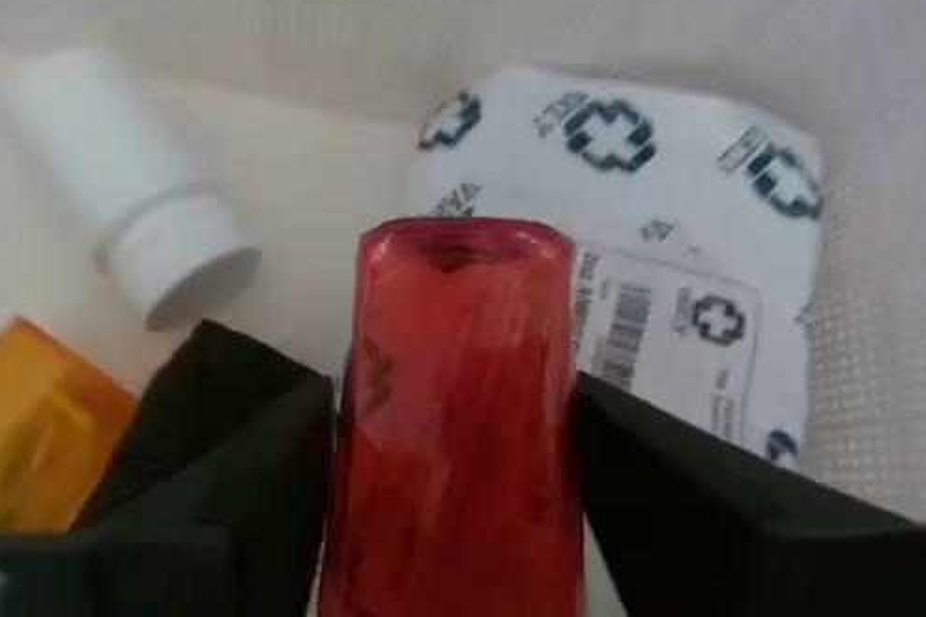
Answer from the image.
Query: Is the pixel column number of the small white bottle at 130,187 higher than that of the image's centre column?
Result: No
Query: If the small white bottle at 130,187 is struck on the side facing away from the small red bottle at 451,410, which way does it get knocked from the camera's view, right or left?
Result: Right
